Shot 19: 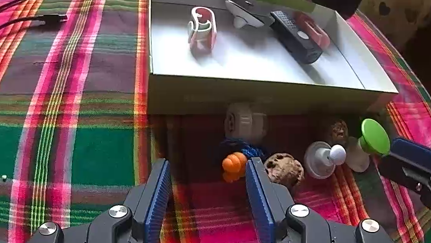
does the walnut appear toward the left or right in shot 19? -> right
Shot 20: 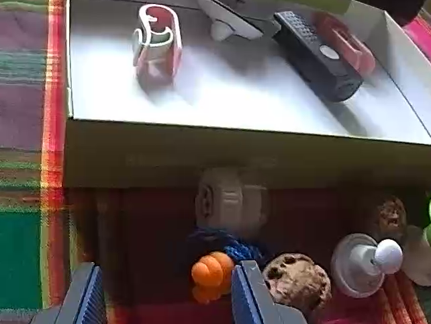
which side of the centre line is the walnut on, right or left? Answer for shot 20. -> right
